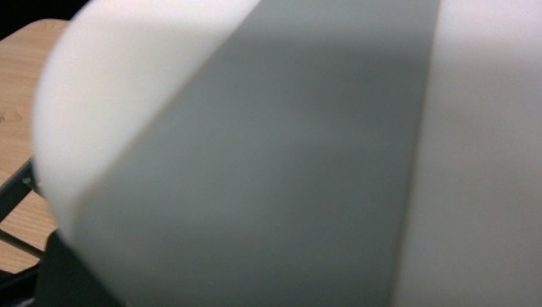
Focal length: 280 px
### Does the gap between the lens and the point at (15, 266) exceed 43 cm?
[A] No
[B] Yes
A

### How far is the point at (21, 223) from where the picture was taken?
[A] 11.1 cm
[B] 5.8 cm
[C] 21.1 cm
C

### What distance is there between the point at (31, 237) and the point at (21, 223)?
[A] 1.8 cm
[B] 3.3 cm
A

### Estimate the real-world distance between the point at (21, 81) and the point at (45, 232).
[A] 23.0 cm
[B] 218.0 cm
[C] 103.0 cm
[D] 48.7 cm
A

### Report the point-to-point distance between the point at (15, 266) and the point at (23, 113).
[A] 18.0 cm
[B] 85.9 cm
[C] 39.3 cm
A

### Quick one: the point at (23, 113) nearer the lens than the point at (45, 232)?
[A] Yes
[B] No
B

